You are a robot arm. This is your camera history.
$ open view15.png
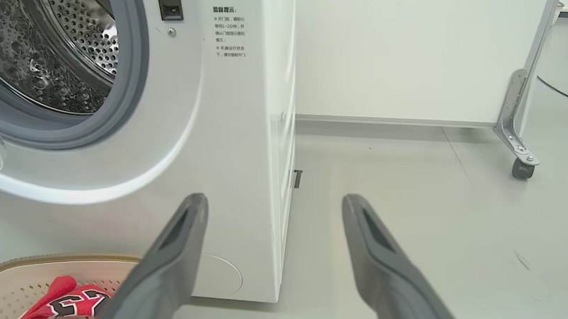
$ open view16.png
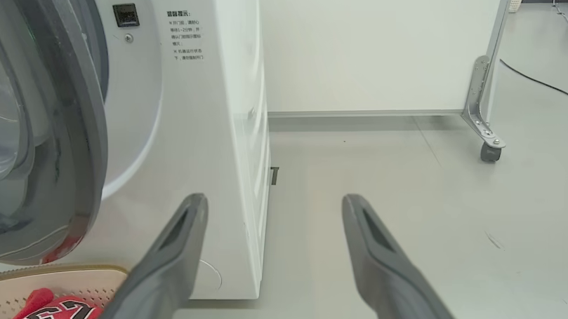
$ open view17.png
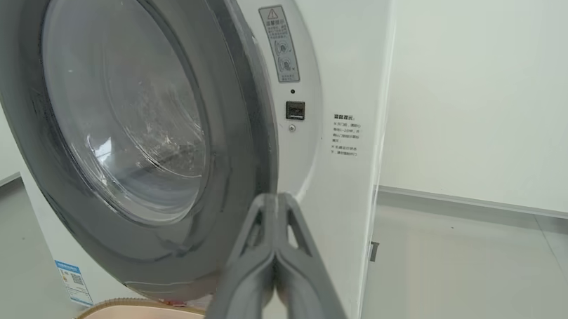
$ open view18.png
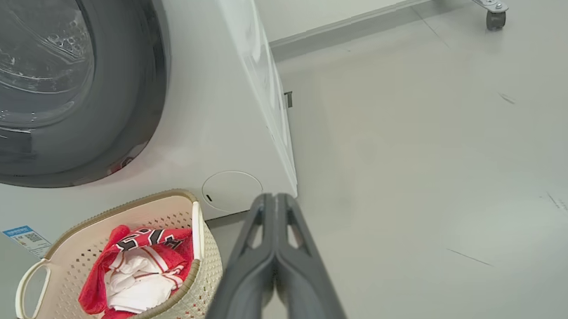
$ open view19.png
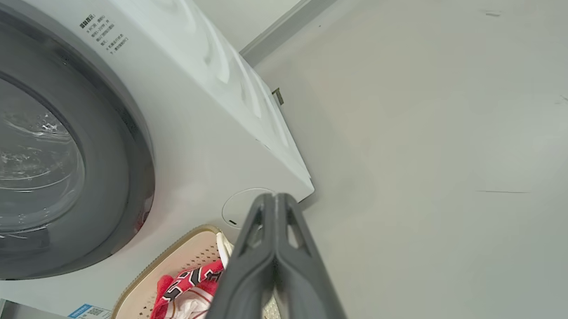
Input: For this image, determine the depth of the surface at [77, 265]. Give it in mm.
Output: The surface at [77, 265] sits 533 millimeters from the camera.
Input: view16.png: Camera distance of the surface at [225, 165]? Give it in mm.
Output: Along the camera's viewing axis, the surface at [225, 165] is 403 millimeters out.
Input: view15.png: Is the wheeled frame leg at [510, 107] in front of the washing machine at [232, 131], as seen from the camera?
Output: no
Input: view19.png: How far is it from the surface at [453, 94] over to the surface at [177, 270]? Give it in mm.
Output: Taking depth into account, the surface at [453, 94] and the surface at [177, 270] are 567 millimeters apart.
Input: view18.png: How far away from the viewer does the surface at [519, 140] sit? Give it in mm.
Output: The photo places the surface at [519, 140] at a depth of 620 millimeters.
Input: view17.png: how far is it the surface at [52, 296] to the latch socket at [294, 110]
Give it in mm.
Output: The estimated distance from the latch socket at [294, 110] to the surface at [52, 296] is 718 millimeters.
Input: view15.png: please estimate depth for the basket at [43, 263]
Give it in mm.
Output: From the lens, the basket at [43, 263] is about 449 millimeters away.
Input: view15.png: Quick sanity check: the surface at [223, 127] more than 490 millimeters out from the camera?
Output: no
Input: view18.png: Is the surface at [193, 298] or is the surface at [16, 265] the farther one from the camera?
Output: Given the surface at [193, 298] and the surface at [16, 265], the farther one from the lens is the surface at [16, 265].
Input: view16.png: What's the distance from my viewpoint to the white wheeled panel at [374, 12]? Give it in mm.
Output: The range from the camera to the white wheeled panel at [374, 12] is 888 millimeters.
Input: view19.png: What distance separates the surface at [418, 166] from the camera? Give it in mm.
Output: The depth at the surface at [418, 166] is 564 millimeters.
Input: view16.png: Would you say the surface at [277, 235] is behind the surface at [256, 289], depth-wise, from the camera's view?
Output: yes
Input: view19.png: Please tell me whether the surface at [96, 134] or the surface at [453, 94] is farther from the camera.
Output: Comparing the surface at [453, 94] and the surface at [96, 134], the more distant object is the surface at [453, 94].
